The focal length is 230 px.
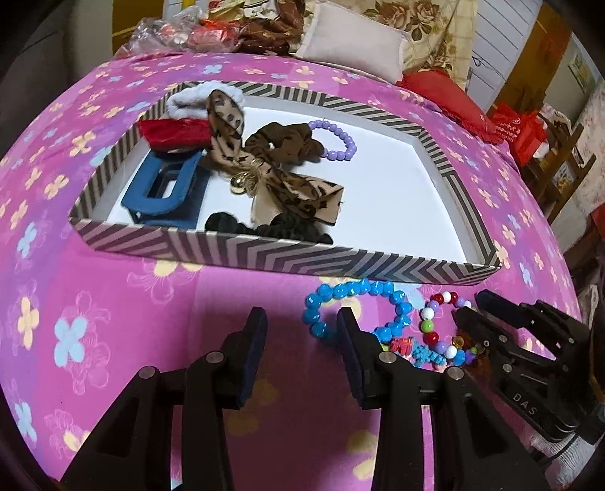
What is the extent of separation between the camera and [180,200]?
120 millimetres

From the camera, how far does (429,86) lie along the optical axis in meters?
0.55

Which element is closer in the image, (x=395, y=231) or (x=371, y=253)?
(x=371, y=253)

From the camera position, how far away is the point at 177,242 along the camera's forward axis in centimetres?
11.1

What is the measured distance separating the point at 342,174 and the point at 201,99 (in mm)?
164

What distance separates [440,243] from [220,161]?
20.8cm

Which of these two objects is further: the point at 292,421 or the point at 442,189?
the point at 442,189

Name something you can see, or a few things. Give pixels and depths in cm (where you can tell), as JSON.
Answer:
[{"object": "striped box", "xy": [265, 259], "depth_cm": 12.7}, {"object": "purple bead bracelet", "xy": [340, 142]}, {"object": "leopard bow", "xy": [280, 181], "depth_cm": 14.5}, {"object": "multicolour bead bracelet", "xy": [435, 325]}, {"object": "blue bead bracelet", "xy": [356, 298]}]

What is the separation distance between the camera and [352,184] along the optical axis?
0.20m

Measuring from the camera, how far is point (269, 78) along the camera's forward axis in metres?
0.34

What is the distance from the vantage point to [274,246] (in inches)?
4.50

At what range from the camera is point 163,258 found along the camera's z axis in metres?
0.13

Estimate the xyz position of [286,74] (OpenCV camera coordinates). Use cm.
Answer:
(-3.4, -35.8, 36.3)

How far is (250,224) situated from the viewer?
158 millimetres

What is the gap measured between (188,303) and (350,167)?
0.19m

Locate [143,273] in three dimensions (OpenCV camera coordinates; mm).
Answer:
(-103, 13, 124)

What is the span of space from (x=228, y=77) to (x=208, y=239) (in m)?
0.38
